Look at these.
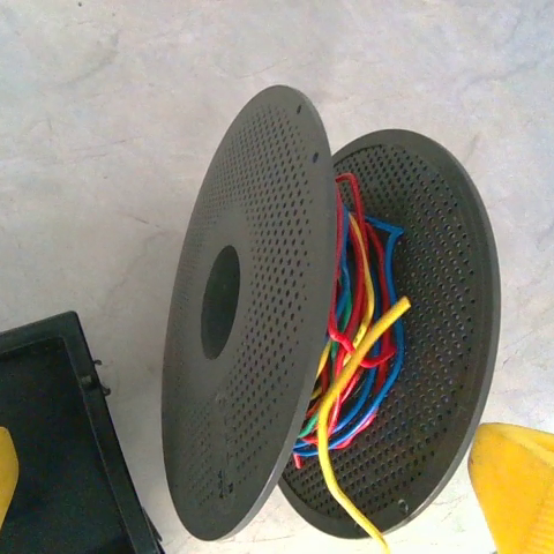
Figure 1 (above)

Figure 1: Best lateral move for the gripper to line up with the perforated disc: right.
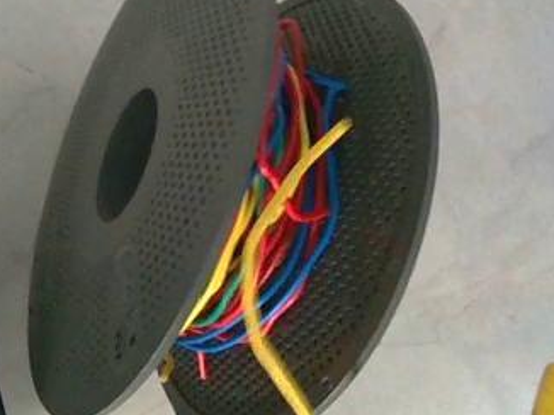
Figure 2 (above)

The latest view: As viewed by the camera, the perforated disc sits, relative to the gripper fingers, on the left.
